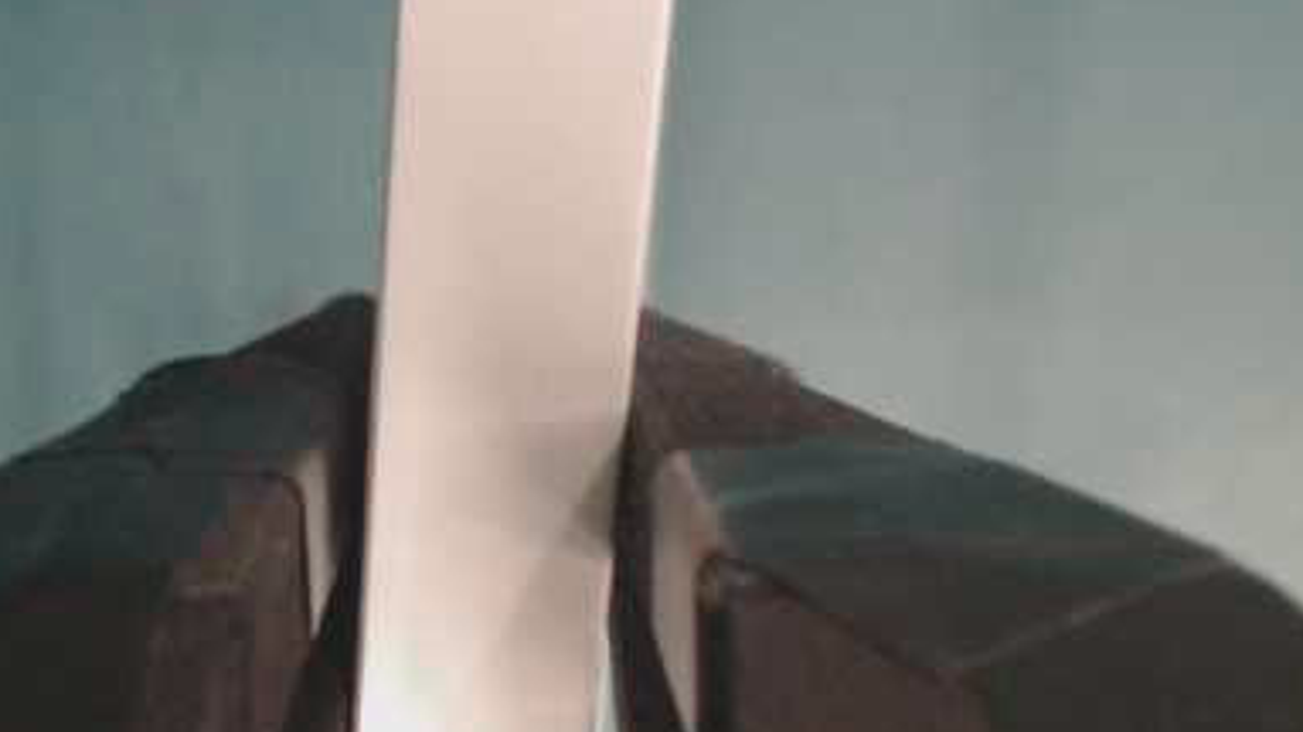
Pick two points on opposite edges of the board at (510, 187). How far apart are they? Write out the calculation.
Real size ≈ 1.5 cm
Edge pixels: (388, 180), (650, 197)
Size in the image = √((650 − 388)² + (197 − 180)²) = 263 px
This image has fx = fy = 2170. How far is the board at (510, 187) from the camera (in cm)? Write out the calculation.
Distance from the camera = focal length × real size / size in the image = 2170 × 1.5 / 263 = 12.4 cm
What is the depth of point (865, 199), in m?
0.381
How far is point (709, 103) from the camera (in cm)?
37.6
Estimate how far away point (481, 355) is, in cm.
12.7
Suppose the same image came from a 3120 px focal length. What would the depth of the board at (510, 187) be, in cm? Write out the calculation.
Distance from the camera = focal length × real size / size in the image = 3120 × 1.5 / 263 = 17.8 cm
